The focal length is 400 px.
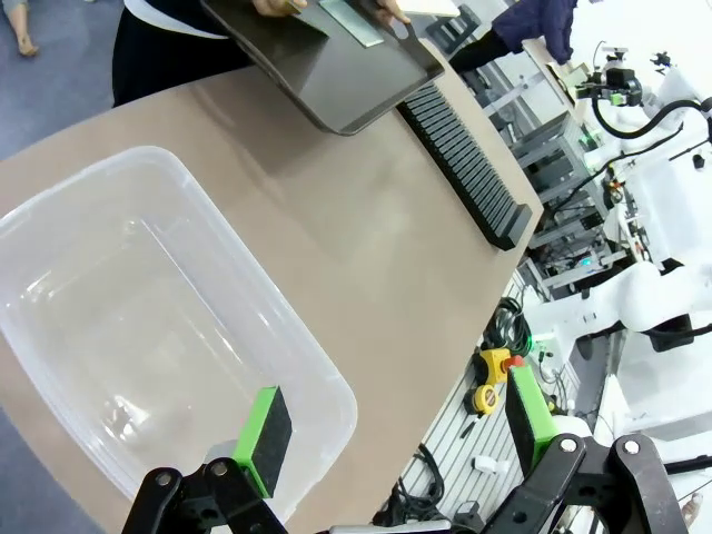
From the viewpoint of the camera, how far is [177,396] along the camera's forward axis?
36.5 cm

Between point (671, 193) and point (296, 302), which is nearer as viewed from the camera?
point (296, 302)

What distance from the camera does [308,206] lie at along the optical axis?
21.68 inches

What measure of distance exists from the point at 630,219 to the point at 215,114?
8.747 feet

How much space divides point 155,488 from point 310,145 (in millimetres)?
564

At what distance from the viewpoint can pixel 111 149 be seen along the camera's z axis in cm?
39.2

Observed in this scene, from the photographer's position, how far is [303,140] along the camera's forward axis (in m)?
0.585

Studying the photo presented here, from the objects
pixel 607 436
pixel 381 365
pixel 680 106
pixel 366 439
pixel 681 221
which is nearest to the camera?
pixel 366 439

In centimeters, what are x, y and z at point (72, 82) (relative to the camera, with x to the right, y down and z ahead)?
(-112.9, -75.9, 119.9)

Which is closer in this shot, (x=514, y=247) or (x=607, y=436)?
(x=514, y=247)

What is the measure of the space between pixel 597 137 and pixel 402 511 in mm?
3023

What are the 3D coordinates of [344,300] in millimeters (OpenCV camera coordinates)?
(-15, 37, 536)

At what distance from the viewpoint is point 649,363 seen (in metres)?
3.089

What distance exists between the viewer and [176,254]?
1.325ft

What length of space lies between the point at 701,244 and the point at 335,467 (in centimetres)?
251.2

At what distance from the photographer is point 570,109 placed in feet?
6.636

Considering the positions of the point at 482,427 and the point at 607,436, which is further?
the point at 607,436

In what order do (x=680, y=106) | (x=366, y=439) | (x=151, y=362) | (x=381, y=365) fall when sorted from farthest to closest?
(x=680, y=106)
(x=381, y=365)
(x=366, y=439)
(x=151, y=362)

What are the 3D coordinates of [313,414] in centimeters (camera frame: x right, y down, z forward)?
(-4.4, 14.4, 39.5)

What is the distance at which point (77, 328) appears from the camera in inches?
12.63

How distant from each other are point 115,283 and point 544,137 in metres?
2.870

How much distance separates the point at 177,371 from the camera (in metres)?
0.373

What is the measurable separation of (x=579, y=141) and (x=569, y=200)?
433mm
